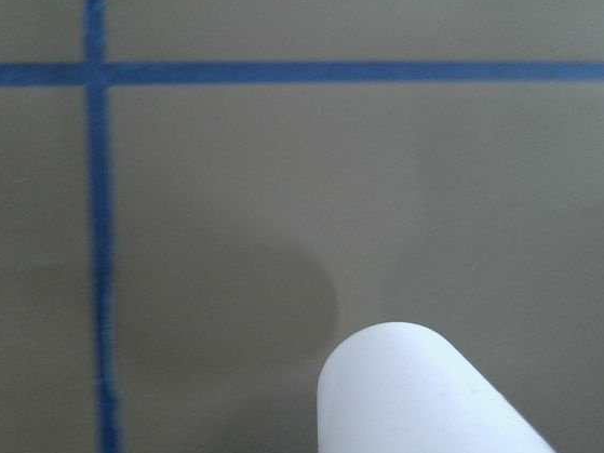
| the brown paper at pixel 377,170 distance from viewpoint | 25 centimeters |
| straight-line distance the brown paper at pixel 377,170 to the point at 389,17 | 7 centimeters |
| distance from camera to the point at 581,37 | 26 centimeters |
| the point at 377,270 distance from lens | 25 centimeters |
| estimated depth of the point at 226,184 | 23 centimeters |
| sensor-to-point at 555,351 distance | 27 centimeters |
